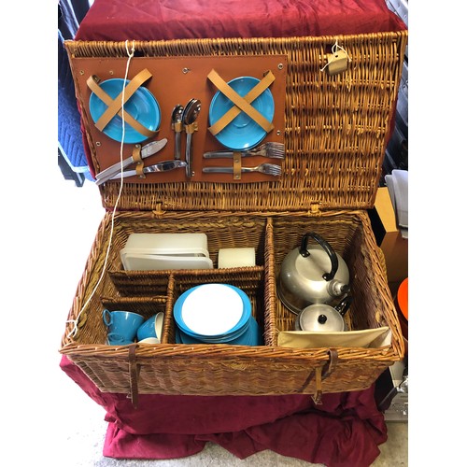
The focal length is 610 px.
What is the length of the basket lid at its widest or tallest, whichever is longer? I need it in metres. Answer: 0.67
